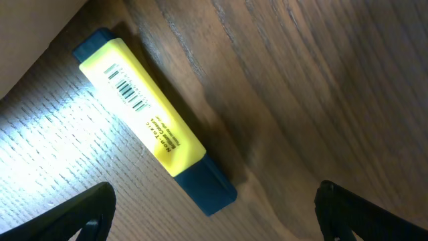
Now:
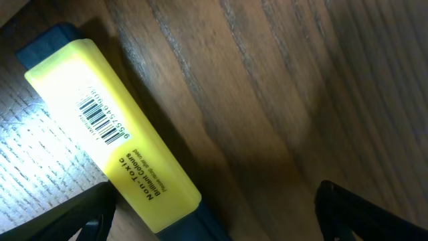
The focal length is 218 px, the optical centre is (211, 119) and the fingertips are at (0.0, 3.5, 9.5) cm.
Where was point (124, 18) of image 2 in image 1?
[142, 20]
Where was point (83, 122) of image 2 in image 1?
[119, 97]
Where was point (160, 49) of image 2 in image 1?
[169, 41]
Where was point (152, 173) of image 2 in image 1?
[169, 132]
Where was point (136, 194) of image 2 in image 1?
[158, 148]
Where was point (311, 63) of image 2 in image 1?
[287, 45]
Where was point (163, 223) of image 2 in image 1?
[179, 169]
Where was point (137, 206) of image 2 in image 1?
[159, 157]
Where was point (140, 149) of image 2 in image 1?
[159, 115]
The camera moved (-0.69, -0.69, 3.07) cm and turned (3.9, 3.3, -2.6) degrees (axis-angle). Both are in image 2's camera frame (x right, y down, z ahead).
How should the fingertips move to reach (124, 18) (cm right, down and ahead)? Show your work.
Same point in image 1: (142, 20)
Lens distortion: small
Corrected for the turn = (142, 20) rotated by (-3.9, -3.3, 2.6) degrees = (134, 32)
Shift in y = 32 − 18 = 14 px
Pixels from centre = 32 − 119 = -87 px
Depth = (focal length × move down − pixels from centre × move ahead) / shift = (218 × (-0.69) − (-87) × 3.07) / 14 = (-150.42 − (-267.09)) / 14 = 116.67 / 14 = 8.3 cm
Right of the camera = (x − centre x) × depth / focal length = (124 − 211) × 8.3 / 218 = -3.3 cm
Down from the camera = (y − centre y) × depth / focal length = (18 − 119) × 8.3 / 218 = -3.8 cm
Offset = (right, down, depth) − fingertips = (-3.3, -3.8, 8.3) − (0.0, 3.5, 9.5) = (-3.3, -7.3, -1.2) cm
Would the fingertips close on that exact spot? no
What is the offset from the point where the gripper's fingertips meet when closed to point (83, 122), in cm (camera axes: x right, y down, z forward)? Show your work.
Same point in image 1: (119, 97)
Lens distortion: small
Corrected for the turn = (119, 97) rotated by (-3.9, -3.3, 2.6) degrees = (105, 107)
Shift in x = 105 − 83 = 22 px
Pixels from centre = 105 − 211 = -106 px
Depth = (focal length × move right − pixels from centre × move ahead) / shift = (218 × (-0.69) − (-106) × 3.07) / 22 = (-150.42 − (-325.42)) / 22 = 175 / 22 = 8.0 cm
Right of the camera = (x − centre x) × depth / focal length = (83 − 211) × 8.0 / 218 = -4.7 cm
Down from the camera = (y − centre y) × depth / focal length = (122 − 119) × 8.0 / 218 = 0.1 cm
Offset = (right, down, depth) − fingertips = (-4.7, 0.1, 8.0) − (0.0, 3.5, 9.5) = (-4.7, -3.4, -1.5) cm
Would the fingertips close on that exact spot? no
